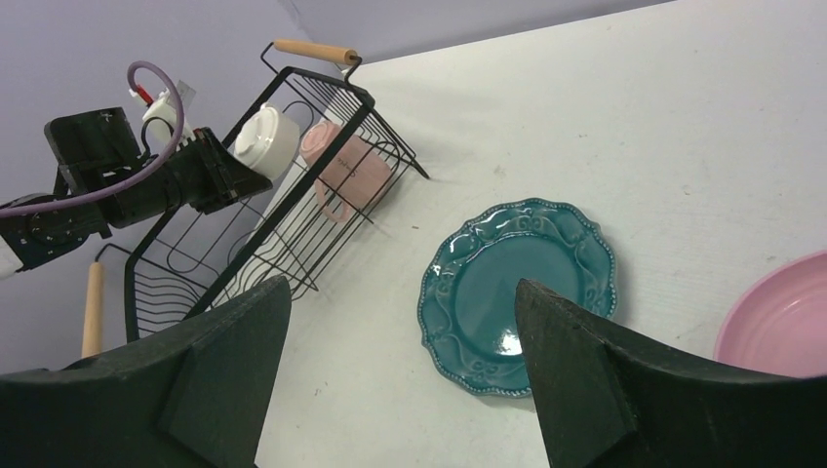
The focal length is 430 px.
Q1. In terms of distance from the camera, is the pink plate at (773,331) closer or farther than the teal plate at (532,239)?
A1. closer

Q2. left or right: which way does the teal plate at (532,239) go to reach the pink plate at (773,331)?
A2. right

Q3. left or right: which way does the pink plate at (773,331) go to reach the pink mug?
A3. left

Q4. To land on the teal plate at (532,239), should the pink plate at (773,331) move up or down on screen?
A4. up

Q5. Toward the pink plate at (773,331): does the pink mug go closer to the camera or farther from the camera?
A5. closer

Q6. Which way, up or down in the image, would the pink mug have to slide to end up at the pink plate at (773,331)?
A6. down

